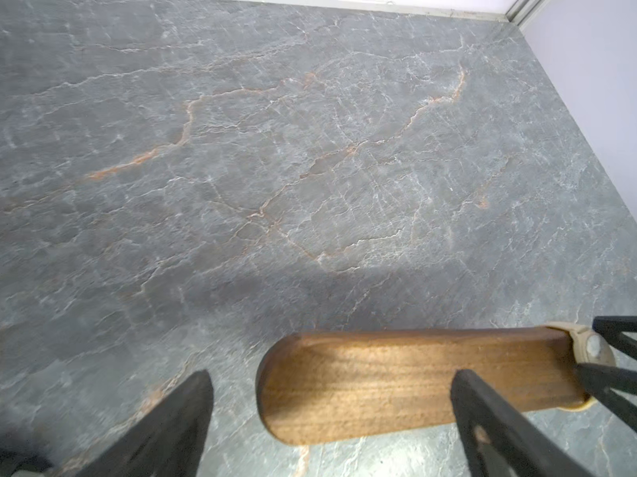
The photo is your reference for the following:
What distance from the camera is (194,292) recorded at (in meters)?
0.214

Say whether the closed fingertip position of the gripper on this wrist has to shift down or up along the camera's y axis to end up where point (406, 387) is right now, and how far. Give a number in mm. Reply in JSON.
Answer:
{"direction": "down", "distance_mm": 27}

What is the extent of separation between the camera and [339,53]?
0.340 m

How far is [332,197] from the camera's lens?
10.78 inches

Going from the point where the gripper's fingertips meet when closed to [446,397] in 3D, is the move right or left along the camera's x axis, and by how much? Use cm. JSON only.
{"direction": "right", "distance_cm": 6.9}

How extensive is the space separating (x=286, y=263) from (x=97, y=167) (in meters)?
0.170

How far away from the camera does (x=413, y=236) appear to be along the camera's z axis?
0.287 m

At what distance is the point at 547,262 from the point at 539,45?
0.458 meters

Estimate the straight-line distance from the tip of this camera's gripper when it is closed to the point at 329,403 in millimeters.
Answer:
50

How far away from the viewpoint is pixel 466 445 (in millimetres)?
87

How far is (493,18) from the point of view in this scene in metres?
0.500

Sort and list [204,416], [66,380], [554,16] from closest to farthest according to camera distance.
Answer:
[204,416], [66,380], [554,16]

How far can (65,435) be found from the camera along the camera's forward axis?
172mm

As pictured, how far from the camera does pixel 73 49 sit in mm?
247

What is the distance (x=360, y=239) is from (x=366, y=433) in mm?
161

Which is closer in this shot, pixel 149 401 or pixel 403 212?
pixel 149 401

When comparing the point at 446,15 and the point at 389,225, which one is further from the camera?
the point at 446,15

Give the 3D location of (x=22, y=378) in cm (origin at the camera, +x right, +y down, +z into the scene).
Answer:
(-18.5, 8.2, 17.4)

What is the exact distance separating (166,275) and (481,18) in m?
0.644

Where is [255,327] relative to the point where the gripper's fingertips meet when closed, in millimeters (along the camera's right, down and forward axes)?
(-53, 18, 123)

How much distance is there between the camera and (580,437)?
27.0cm

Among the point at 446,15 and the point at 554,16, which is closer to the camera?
the point at 446,15

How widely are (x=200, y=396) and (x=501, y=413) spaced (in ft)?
0.295

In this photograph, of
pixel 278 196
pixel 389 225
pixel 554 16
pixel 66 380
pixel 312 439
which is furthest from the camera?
pixel 554 16

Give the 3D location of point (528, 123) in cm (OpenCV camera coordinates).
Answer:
(33.6, -17.3, 41.6)

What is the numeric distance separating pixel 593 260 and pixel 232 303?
47.5 centimetres

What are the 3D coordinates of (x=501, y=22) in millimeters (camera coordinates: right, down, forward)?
(347, -384, 492)
